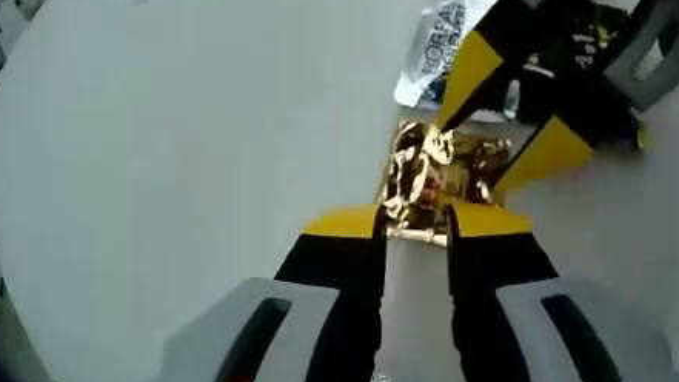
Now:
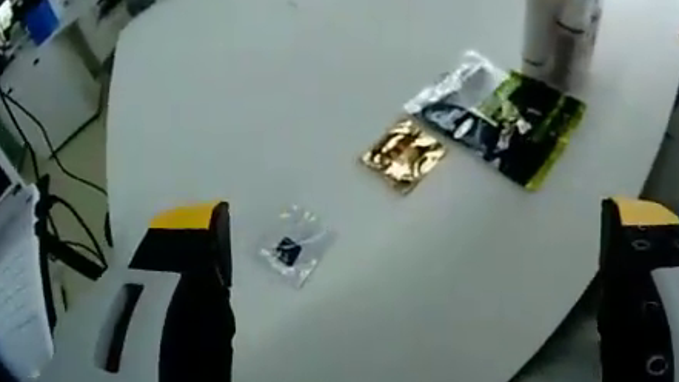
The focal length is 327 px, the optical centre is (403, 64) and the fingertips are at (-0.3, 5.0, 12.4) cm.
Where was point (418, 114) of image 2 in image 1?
[422, 101]
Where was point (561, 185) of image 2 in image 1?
[671, 125]
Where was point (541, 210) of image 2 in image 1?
[666, 174]
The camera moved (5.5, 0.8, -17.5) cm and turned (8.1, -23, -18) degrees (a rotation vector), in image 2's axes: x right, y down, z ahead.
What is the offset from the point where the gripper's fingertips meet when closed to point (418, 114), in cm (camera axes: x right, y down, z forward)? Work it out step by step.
In image 1: (422, 101)
Lens distortion: small
Corrected for the turn = (422, 101) rotated by (-8.1, 23, 18) degrees = (542, 183)
Parallax in x = 542 - 418 = 124 px
Pixels from centre = 542 - 403 = 139 px
Depth = (focal length * move right - pixels from centre * move ahead) / parallax = (327 * 5.5 - 139 * (-17.5)) / 124 = (1798.5 - (-2432.5)) / 124 = 4231 / 124 = 34.1 cm
Right of the camera = (x - centre x) * depth / focal length = (418 - 403) * 34.1 / 327 = 1.6 cm
Down from the camera = (y - centre y) * depth / focal length = (114 - 64) * 34.1 / 327 = 5.2 cm
From the fingertips = (right, down, depth) - fingertips = (1.6, 5.2, 34.1) - (-0.3, 5.0, 12.4) = (1.9, 0.2, 21.7) cm
Between the fingers? no
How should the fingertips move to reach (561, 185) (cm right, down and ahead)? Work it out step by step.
In image 1: (671, 125)
Lens distortion: too large to triangulate
Depth by eye ~ 24.9 cm
Right of the camera ~ 13.8 cm
Down from the camera ~ 10.6 cm
From the fingertips = (right, down, depth) - fingertips = (13.8, 10.6, 24.9) - (-0.3, 5.0, 12.4) = (14.1, 5.6, 12.5) cm
Between the fingers? no
